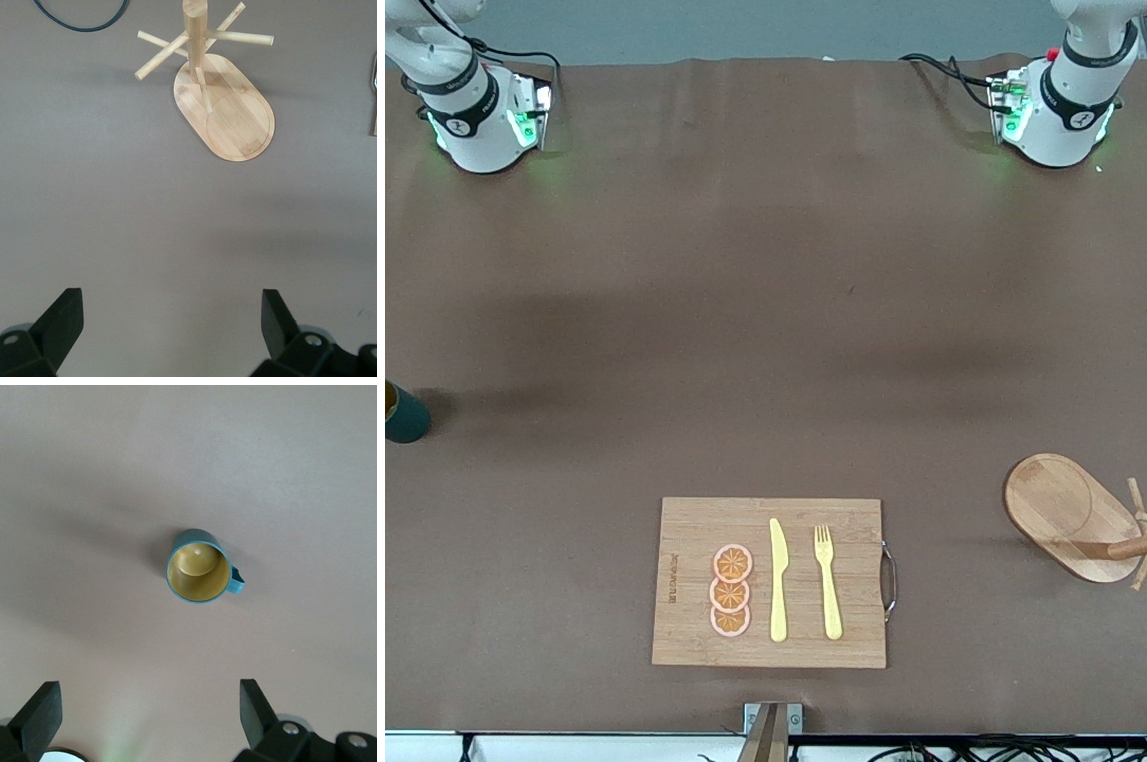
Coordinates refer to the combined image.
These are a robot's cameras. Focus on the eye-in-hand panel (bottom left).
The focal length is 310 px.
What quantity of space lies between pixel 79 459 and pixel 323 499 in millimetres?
352

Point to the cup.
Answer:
(198, 566)

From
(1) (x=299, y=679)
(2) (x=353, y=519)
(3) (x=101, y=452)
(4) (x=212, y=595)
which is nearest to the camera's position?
(4) (x=212, y=595)

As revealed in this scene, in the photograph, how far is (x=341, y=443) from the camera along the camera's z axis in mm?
418

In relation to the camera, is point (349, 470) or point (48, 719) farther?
point (349, 470)

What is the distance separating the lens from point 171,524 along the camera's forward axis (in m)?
0.453

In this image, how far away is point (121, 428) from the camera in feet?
1.351

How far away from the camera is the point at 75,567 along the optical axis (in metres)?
0.475

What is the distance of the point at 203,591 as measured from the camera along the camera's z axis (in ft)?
1.376

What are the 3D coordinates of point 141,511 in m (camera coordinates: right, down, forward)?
(-0.071, -0.092, 0.447)

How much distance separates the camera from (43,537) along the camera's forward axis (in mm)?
460

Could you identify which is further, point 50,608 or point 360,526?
point 50,608

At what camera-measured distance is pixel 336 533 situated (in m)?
0.456

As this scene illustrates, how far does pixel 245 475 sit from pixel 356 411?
159 mm

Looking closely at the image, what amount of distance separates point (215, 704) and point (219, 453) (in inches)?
16.79

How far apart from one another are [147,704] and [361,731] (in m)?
0.396

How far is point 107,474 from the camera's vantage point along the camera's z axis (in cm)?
43.1

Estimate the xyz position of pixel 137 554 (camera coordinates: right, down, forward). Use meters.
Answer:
(-0.080, -0.029, 0.468)
